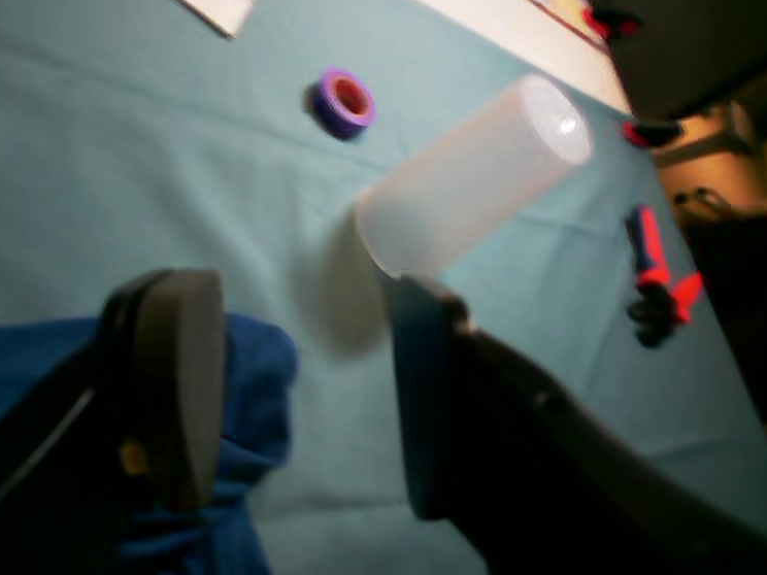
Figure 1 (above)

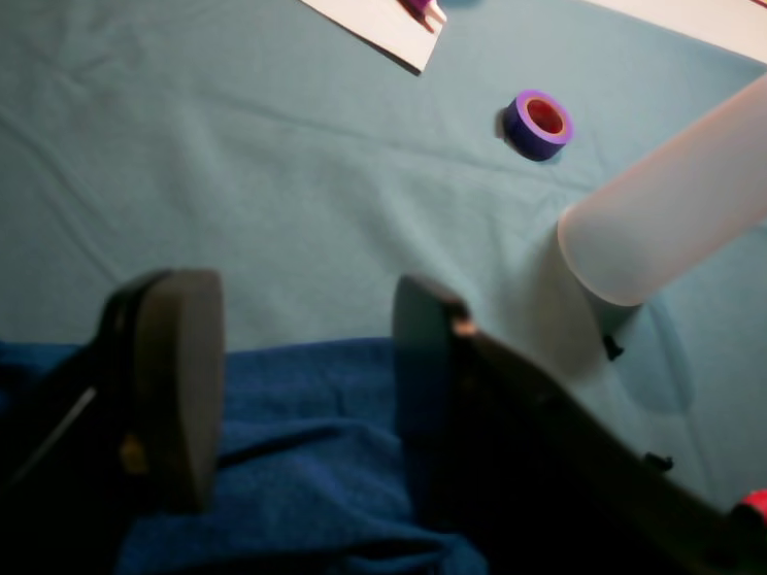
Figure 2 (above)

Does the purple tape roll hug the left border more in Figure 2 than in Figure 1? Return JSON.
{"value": "no"}
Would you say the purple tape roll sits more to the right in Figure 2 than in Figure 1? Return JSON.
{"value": "yes"}
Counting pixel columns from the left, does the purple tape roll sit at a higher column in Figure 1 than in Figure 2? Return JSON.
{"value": "no"}
